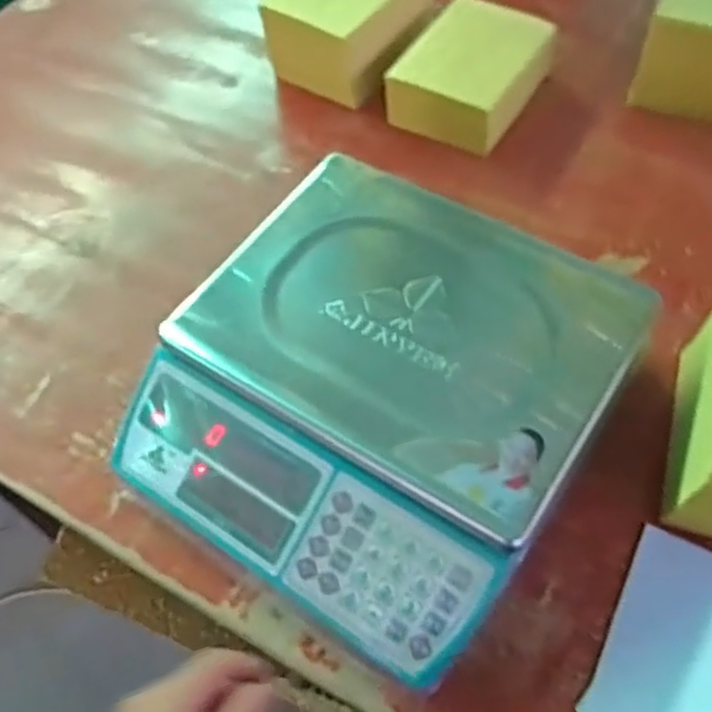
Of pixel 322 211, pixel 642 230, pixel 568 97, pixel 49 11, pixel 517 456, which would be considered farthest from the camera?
pixel 49 11

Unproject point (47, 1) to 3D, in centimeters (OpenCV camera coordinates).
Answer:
(-40.0, -46.0, 95.0)

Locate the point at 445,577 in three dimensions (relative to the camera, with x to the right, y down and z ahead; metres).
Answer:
(0.056, 0.140, 0.449)

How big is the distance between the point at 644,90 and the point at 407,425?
500mm

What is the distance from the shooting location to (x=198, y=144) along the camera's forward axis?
787mm

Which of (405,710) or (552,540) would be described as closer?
(405,710)

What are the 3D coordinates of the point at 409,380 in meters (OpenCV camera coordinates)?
(0.037, 0.017, 0.492)

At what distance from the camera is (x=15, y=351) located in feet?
2.142

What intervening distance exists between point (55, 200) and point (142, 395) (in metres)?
0.316

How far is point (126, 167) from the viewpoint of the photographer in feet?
2.551

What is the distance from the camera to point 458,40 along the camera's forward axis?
739 mm

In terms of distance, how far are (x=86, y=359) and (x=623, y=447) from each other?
18.14 inches

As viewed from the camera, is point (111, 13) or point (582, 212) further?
point (111, 13)

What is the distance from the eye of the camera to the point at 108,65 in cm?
87.6

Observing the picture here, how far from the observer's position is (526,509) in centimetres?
43.5

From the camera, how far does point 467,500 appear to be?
437 mm

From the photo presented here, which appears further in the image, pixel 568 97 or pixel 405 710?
pixel 568 97

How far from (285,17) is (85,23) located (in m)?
0.342

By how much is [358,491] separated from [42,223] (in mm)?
468

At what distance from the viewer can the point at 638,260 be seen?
2.213 feet

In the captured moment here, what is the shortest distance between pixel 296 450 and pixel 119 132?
0.501 metres

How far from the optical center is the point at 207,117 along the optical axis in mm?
819

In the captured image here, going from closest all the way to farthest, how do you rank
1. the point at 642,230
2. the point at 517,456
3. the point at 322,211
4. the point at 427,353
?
the point at 517,456
the point at 427,353
the point at 322,211
the point at 642,230
